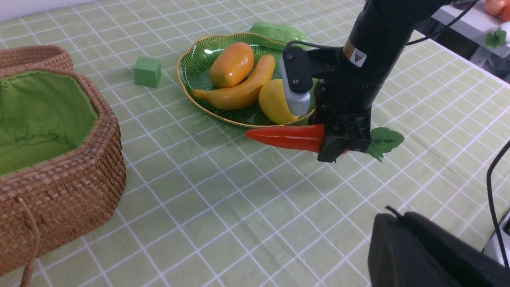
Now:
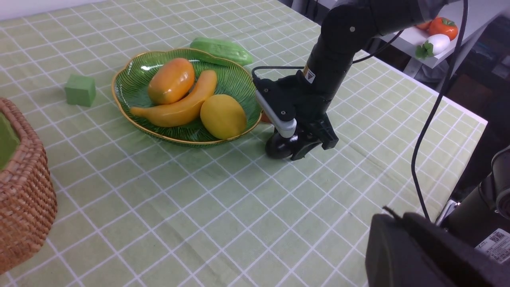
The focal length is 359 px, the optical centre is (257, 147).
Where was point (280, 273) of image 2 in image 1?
[334, 259]
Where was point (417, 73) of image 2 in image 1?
[484, 64]
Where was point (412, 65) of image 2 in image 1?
[479, 55]
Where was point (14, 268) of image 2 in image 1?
[88, 234]
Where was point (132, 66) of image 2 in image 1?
[195, 50]
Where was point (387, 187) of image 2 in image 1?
[449, 181]
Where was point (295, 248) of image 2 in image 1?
[349, 236]
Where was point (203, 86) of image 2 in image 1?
[262, 71]
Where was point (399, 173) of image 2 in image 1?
[463, 168]
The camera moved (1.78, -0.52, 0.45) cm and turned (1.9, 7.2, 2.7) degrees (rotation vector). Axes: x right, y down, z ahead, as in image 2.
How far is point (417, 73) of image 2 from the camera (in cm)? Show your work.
In image 1: (484, 64)
Lens distortion: small
Corrected for the turn = (484, 64) rotated by (-1.9, -7.2, -2.7) degrees = (420, 73)
Disparity in x = 420 - 417 = 3 px, too small to triangulate
Depth by eye ≈ 106.8 cm
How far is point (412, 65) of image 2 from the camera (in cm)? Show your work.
In image 1: (479, 55)
Lens distortion: small
Corrected for the turn = (479, 55) rotated by (-1.9, -7.2, -2.7) degrees = (416, 64)
Disparity in x = 416 - 412 = 4 px, too small to triangulate
Depth by eye ≈ 106.8 cm
